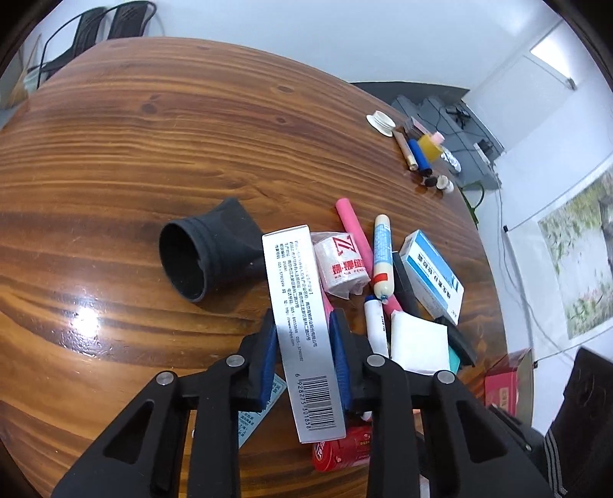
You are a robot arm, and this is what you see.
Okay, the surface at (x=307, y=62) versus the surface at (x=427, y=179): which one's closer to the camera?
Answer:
surface at (x=427, y=179)
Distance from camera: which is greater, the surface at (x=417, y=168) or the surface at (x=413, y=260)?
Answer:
surface at (x=417, y=168)
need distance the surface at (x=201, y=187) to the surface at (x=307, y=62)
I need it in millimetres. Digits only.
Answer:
1663
